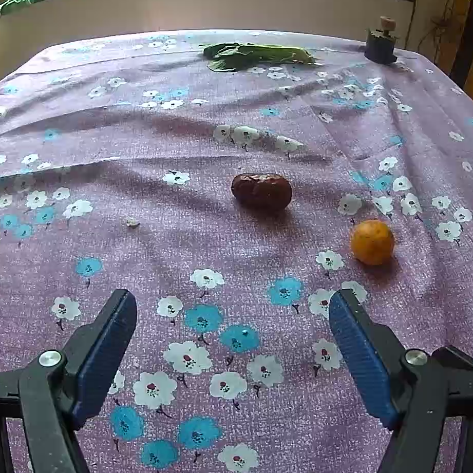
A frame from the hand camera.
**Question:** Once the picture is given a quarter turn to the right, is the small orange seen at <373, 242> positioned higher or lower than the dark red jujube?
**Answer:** lower

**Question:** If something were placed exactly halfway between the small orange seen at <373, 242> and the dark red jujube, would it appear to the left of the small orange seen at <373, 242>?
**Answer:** yes

